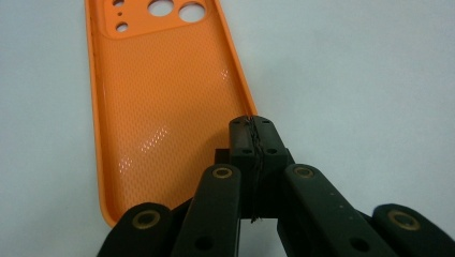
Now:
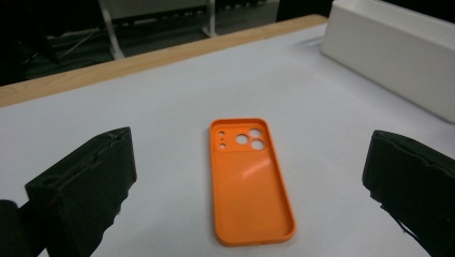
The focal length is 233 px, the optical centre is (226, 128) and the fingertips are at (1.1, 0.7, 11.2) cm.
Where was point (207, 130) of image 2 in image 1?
[86, 0]
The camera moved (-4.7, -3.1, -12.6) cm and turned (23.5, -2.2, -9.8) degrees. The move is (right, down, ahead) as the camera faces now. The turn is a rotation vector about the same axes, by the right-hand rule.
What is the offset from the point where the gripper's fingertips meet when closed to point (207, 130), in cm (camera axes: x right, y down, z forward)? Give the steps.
In image 1: (86, 0)
Lens distortion: small
With the camera's turn undone = (86, 0) rotated by (-23.5, 2.2, 9.8) degrees = (128, 90)
Parallax in x = 128 - 207 = -79 px
Pixels from centre = 128 - 226 = -98 px
Depth = (focal length * move right - pixels from centre * move ahead) / parallax = (233 * (-4.7) - (-98) * (-12.6)) / (-79) = (-1095.1 - 1234.8) / (-79) = -2329.9 / (-79) = 29.5 cm
Right of the camera = (x - centre x) * depth / focal length = (207 - 226) * 29.5 / 233 = -2.4 cm
Down from the camera = (y - centre y) * depth / focal length = (130 - 128) * 29.5 / 233 = 0.3 cm
Offset = (right, down, depth) - fingertips = (-2.4, 0.3, 29.5) - (1.1, 0.7, 11.2) = (-3.5, -0.4, 18.3) cm
Between the fingers? no
